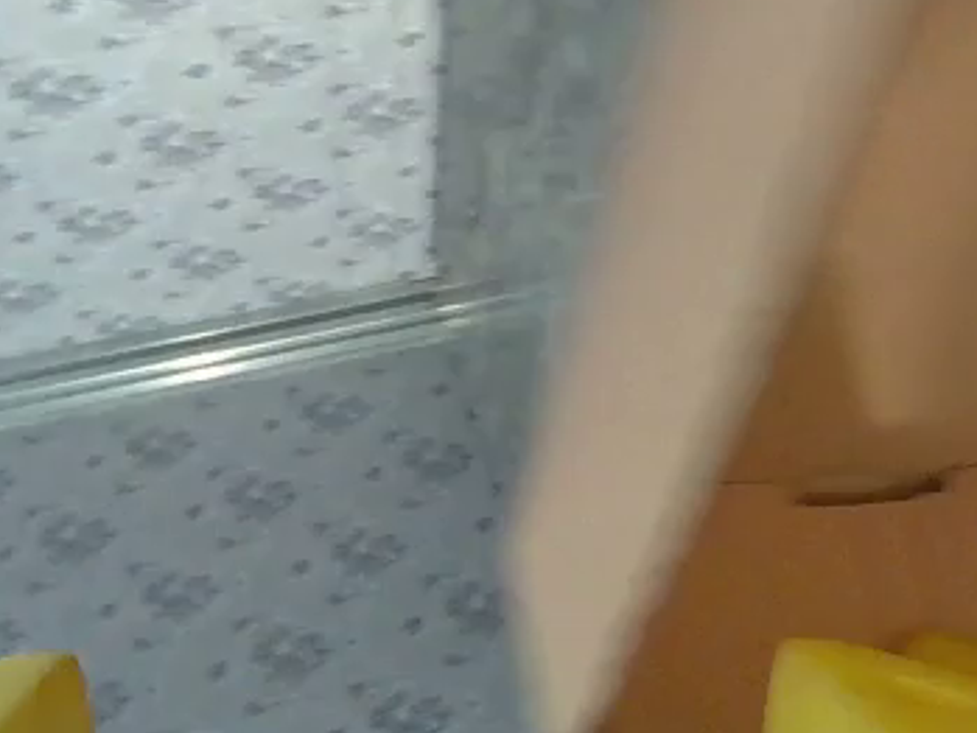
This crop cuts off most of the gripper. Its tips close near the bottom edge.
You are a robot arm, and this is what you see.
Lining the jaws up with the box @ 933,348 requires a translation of 7 centimeters right and 1 centimeter up.
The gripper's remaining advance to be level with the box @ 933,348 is 5 centimeters.
